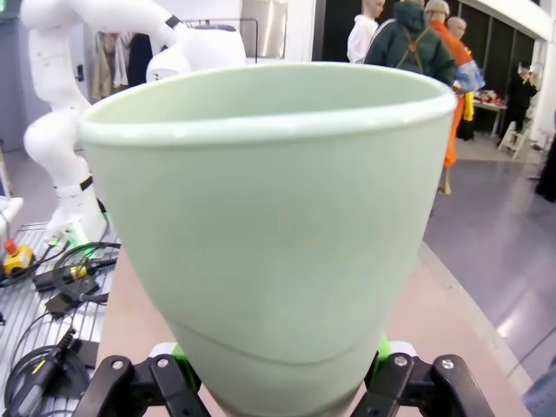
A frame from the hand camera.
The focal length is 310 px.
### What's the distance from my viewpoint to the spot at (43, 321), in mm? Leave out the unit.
562

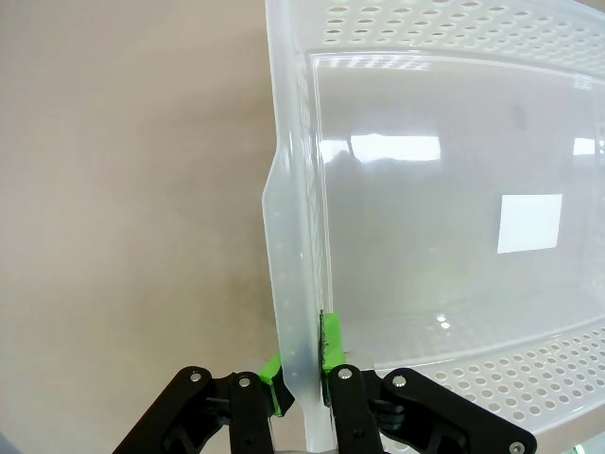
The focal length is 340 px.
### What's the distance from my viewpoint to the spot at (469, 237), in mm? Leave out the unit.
180

